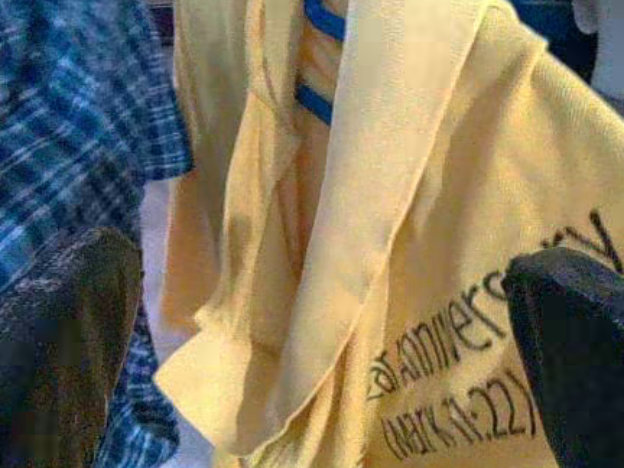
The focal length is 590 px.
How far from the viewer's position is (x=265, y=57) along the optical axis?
272 millimetres

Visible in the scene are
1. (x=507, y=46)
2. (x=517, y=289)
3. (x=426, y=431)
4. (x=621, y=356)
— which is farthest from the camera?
(x=426, y=431)

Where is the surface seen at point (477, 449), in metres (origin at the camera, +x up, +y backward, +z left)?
(-0.096, -0.264, -0.073)

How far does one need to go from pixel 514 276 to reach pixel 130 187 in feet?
0.79

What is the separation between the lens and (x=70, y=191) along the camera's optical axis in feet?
0.75

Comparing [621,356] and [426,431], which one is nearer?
[621,356]

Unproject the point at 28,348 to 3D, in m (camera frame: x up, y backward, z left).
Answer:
(-0.013, -0.064, 0.033)

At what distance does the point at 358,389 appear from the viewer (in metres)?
0.30

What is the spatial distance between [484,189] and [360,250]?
0.06 metres

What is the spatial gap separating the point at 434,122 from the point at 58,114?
0.15 m

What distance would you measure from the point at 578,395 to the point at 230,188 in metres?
0.23

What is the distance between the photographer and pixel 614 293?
8.1 cm

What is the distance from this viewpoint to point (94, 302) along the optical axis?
3.13 inches

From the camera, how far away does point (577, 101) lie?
0.20 metres

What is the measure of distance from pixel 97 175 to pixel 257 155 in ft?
0.26

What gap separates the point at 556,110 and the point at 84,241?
0.573ft

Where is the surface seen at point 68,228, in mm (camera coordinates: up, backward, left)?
(2, -230, 99)

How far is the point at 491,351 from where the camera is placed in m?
0.24

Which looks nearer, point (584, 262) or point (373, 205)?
point (584, 262)

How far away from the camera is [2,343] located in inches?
2.51

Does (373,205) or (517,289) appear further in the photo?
(373,205)

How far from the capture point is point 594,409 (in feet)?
0.26

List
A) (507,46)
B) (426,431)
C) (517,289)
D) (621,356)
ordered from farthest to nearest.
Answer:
(426,431)
(507,46)
(517,289)
(621,356)
